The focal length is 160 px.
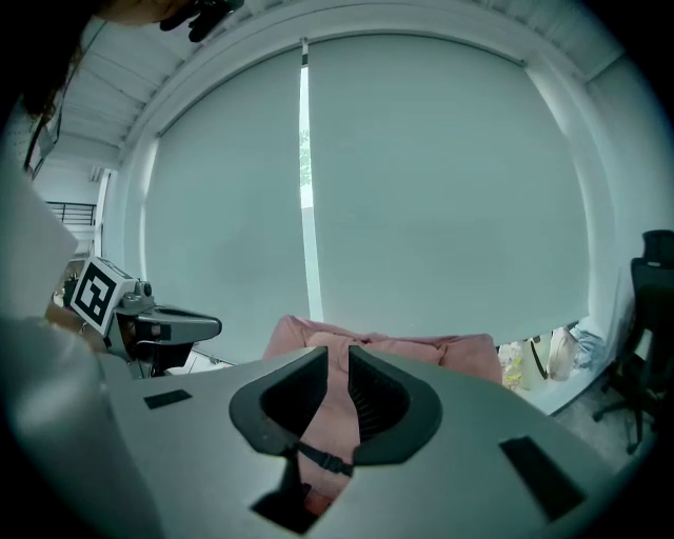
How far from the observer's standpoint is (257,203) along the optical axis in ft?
2.342

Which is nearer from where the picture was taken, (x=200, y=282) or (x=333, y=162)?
(x=333, y=162)

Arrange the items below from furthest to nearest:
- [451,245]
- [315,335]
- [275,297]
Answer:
[275,297] → [451,245] → [315,335]

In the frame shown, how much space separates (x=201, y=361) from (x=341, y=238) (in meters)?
1.286

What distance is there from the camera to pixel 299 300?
2.281 feet

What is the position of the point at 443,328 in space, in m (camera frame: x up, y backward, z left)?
(-0.249, -0.581, -0.451)

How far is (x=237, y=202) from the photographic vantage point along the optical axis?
2.435 feet

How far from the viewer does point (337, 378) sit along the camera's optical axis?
1.162 feet

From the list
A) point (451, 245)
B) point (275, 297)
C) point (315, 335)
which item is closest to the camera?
point (315, 335)

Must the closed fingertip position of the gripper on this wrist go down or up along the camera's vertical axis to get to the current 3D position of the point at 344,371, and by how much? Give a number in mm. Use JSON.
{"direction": "down", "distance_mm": 194}

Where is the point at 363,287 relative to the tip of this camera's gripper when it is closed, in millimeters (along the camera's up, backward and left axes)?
(-19, -538, -115)

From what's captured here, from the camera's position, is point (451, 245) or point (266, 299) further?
point (266, 299)

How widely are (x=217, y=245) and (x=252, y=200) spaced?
343 mm

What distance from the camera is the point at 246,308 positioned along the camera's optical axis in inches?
30.11

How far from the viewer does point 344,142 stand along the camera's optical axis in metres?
0.610

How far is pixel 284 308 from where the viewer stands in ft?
2.348

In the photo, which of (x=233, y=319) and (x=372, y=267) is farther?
(x=233, y=319)

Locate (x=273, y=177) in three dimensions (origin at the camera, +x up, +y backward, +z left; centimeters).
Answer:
(45.9, -68.8, 31.7)

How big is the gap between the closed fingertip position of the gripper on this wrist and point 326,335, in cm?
36.1

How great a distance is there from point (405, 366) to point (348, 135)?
0.858 metres

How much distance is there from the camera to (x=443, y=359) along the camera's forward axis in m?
0.278

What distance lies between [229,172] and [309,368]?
3.673 ft

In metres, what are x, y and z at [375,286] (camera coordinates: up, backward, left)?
(-0.067, -0.635, -0.154)

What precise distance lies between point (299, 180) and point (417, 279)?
2.195 feet

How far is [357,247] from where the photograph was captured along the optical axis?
63.9cm

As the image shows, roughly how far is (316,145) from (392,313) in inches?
32.77

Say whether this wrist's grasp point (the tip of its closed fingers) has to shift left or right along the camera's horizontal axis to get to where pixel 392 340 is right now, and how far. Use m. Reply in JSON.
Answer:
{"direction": "right", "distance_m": 0.149}
